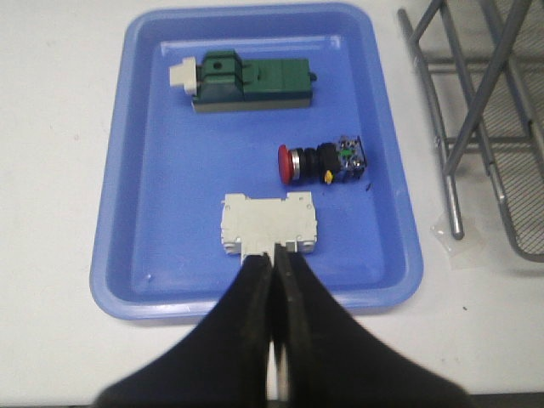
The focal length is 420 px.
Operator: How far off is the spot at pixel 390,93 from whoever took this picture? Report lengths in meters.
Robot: 0.441m
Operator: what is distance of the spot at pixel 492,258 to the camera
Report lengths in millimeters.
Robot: 362mm
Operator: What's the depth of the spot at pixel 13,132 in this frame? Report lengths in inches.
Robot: 16.7in
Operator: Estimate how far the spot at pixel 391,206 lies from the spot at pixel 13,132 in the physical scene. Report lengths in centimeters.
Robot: 37.6cm
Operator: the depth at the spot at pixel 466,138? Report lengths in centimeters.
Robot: 34.2cm
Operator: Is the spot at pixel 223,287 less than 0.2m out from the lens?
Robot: Nope
